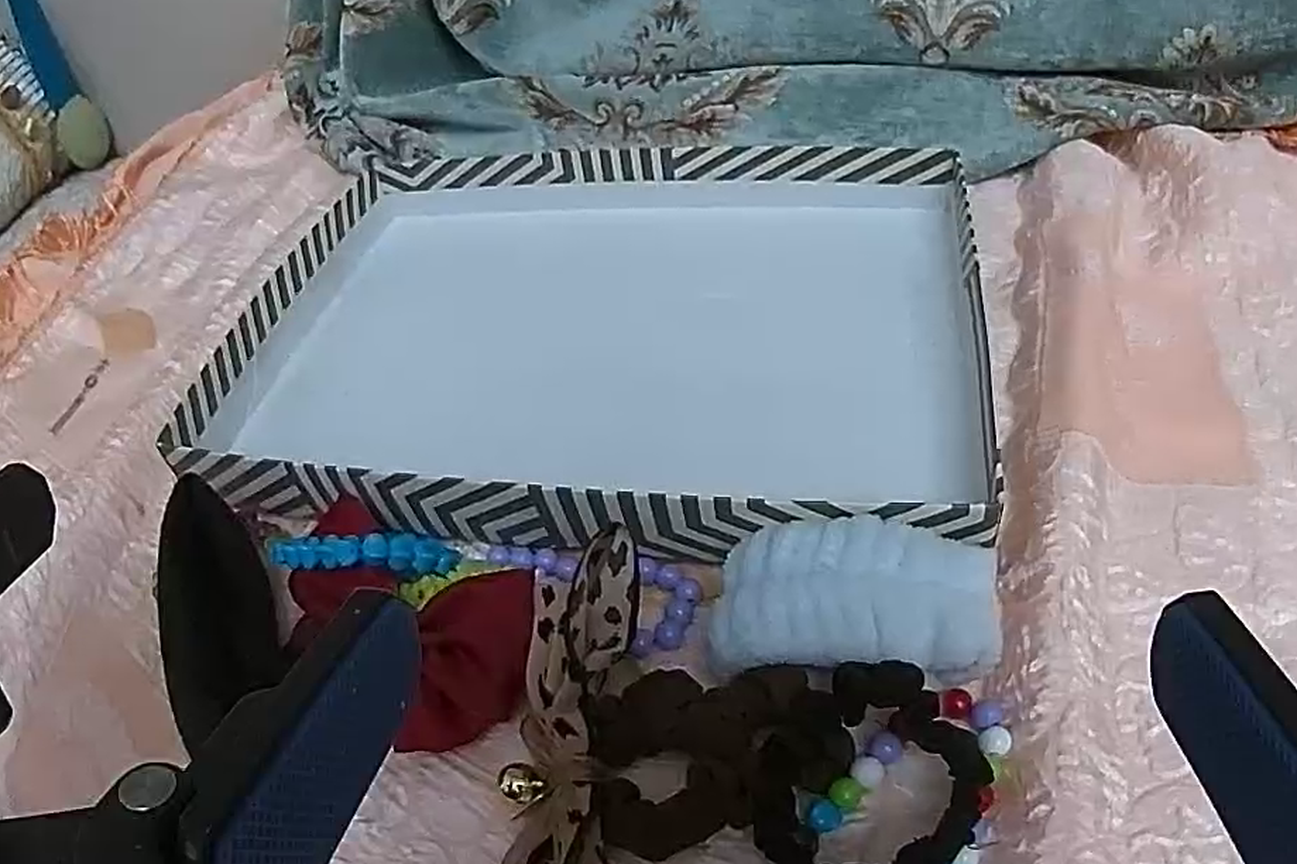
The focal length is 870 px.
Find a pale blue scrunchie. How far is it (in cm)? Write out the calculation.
Pixel: (855, 606)
Edge pixels: (719, 588), (998, 604)
Span in pixels = sqrt((998 - 719)^2 + (604 - 588)^2) = 279 px
Physical span: about 8.1 cm
Distance = focal length * physical span / span in pixels = 870 * 8.1 / 279 = 25.3 cm
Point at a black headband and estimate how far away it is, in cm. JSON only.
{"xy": [201, 606], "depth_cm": 23.9}
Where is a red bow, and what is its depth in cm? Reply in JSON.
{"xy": [463, 658], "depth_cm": 24.2}
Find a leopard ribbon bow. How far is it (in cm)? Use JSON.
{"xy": [573, 777], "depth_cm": 21.6}
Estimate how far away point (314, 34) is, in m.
0.53
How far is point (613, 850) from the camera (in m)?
0.21
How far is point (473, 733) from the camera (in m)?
0.23
